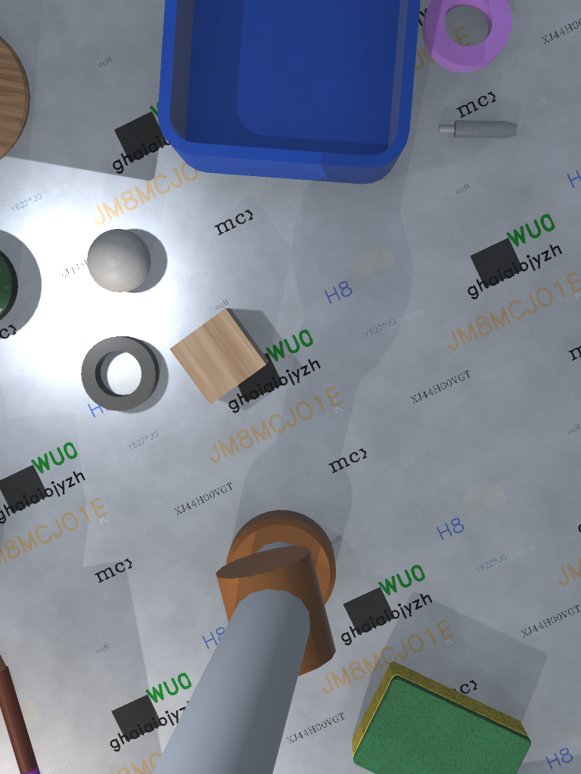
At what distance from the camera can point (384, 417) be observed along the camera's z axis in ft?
2.388

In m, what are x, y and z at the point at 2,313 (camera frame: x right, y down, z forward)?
(-0.199, -0.051, 0.715)

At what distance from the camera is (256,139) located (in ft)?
2.337

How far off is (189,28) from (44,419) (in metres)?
0.287

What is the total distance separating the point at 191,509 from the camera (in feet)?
2.413

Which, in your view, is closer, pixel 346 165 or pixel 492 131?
pixel 346 165

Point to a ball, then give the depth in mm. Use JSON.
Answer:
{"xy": [119, 260], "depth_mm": 681}

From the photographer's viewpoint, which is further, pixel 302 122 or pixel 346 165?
pixel 302 122

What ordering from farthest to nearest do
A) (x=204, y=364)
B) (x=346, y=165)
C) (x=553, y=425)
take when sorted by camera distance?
1. (x=553, y=425)
2. (x=204, y=364)
3. (x=346, y=165)

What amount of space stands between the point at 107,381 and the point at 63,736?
0.854ft

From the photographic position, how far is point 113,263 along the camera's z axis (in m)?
0.681

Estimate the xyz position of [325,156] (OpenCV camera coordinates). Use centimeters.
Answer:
(2.2, -14.1, 63.4)

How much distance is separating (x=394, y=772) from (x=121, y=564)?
238mm

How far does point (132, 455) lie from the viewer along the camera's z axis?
0.733 meters

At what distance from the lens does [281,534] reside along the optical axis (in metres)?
0.700

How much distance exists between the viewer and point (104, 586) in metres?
0.741

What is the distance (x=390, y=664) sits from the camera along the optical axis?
2.412ft

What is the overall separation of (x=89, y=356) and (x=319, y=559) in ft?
0.687
